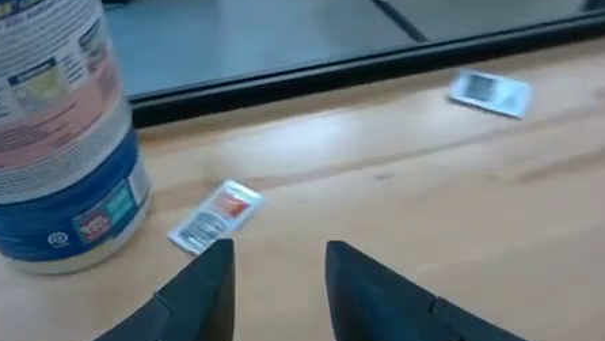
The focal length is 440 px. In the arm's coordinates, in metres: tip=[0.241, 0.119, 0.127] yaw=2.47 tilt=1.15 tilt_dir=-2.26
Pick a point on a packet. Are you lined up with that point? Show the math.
Packet: at (215, 218)
Spot straight below the gripper: below the picture
Error right in the picture ≈ -0.027 m
Error up in the picture ≈ 0.128 m
Picture right, in the arm's axes = (cos(yaw), sin(yaw)) = (cos(2.47), sin(2.47)) = (-0.783, 0.622)
Picture up, in the arm's axes = (-sin(yaw), cos(yaw)) = (-0.622, -0.783)
Move = error right × picture right + error up × picture up = -0.027 × (-0.783, 0.622) + 0.128 × (-0.622, -0.783) = (-0.058, -0.117) m
Target = tip + move = (0.241, 0.119) + (-0.058, -0.117) = (0.183, 0.002) m
Length of the move = √((-0.058)² + (-0.117)²) = 0.131 m
Lined up (within 0.02 m)? 0.131 ≥ 0.02, so no
